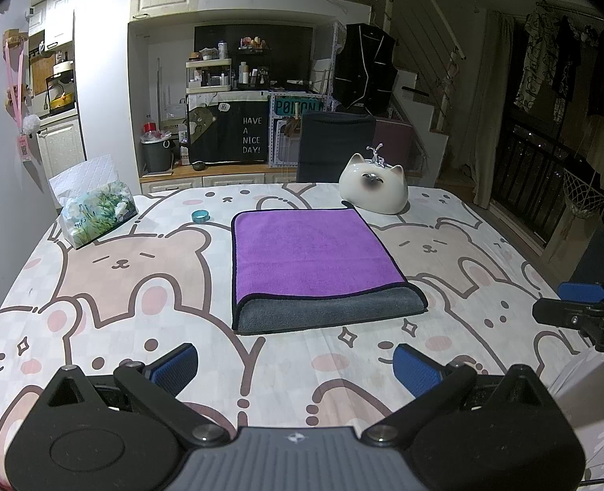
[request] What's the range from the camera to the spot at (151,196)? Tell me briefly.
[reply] The estimated depth of the spot at (151,196) from the camera is 0.685 m.
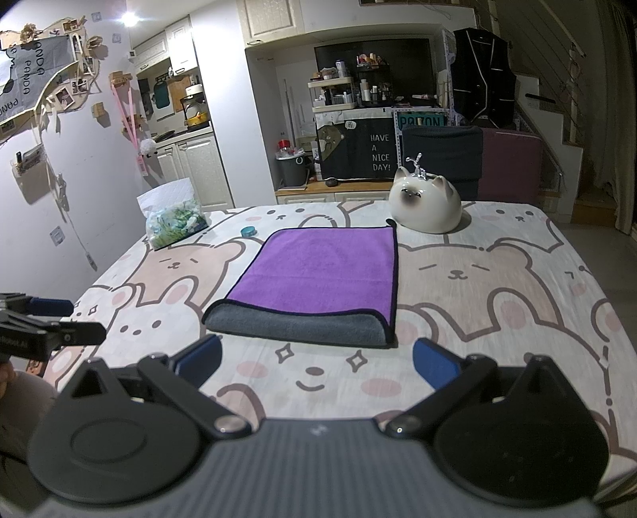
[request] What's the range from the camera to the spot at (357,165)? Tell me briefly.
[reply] The estimated depth of the spot at (357,165) from the camera is 2.202 m.
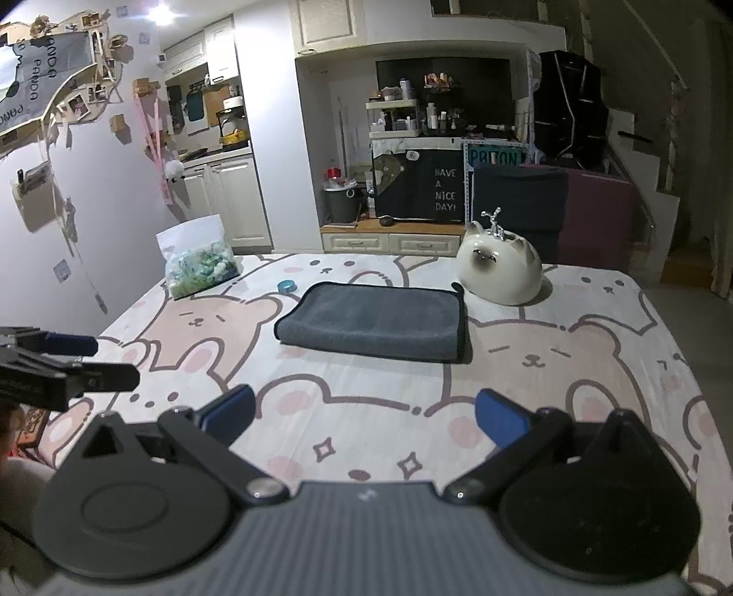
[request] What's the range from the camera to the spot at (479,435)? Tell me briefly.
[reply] The estimated depth of the spot at (479,435) from the camera is 0.367 m.
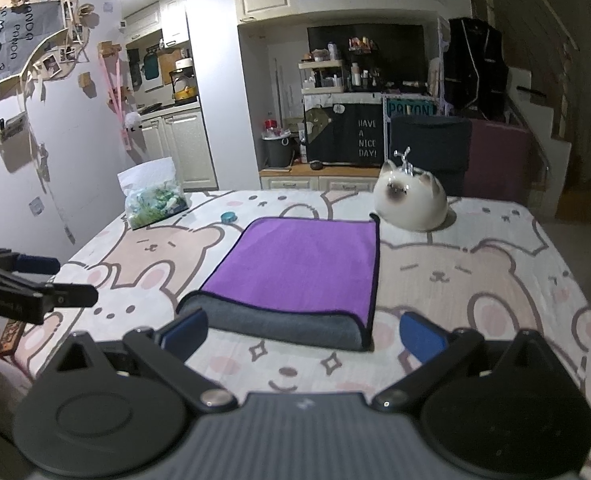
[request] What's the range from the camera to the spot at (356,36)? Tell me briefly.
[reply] The estimated depth of the spot at (356,36) from the camera is 1.926 m.
